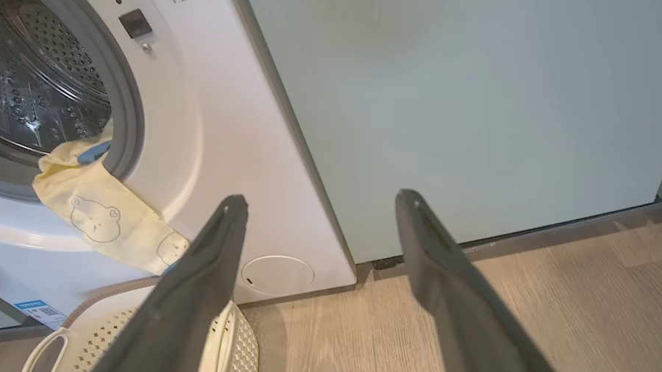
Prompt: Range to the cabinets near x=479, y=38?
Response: 0.315 m

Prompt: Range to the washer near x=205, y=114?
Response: 0.358 m

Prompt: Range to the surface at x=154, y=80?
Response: 0.352 m

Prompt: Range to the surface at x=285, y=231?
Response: 0.488 m

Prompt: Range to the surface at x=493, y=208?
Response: 0.472 m

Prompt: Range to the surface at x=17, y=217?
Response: 0.485 m

